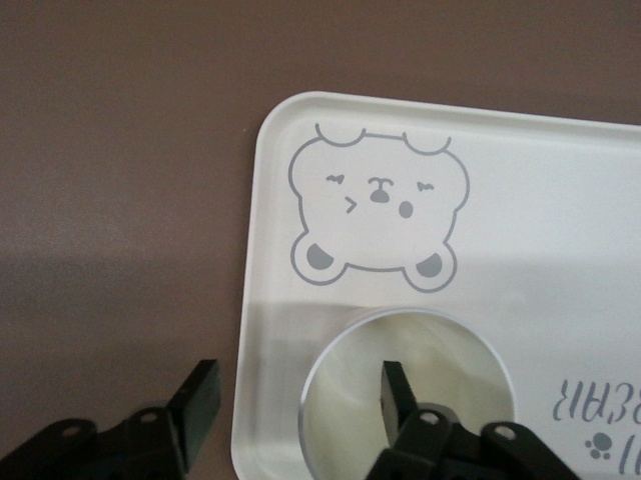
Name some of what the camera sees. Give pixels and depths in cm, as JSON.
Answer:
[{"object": "tray", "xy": [561, 200], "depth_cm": 23.0}, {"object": "cup", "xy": [342, 399], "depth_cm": 20.6}]

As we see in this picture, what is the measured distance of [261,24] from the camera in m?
0.223

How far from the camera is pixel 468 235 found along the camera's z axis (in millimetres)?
224

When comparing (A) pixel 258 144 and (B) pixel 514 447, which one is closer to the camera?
(B) pixel 514 447

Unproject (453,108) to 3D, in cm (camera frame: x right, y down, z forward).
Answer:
(7.3, -7.6, 21.7)

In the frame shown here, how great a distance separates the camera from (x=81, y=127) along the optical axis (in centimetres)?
21.3

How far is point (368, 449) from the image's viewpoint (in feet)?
0.655

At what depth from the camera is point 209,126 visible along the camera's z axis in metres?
0.218

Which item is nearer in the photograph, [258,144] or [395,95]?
[258,144]

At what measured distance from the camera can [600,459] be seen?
0.224 metres

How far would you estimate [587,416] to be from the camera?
22.5 centimetres

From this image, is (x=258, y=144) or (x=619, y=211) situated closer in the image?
(x=258, y=144)

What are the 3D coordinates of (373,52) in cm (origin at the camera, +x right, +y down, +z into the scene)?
(2.9, -11.3, 22.7)

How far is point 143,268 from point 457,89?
0.681 ft

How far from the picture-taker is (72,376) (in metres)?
0.207

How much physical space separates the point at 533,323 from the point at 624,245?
0.244 ft

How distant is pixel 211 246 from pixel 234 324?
0.148 ft

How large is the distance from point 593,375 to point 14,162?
13.77 inches
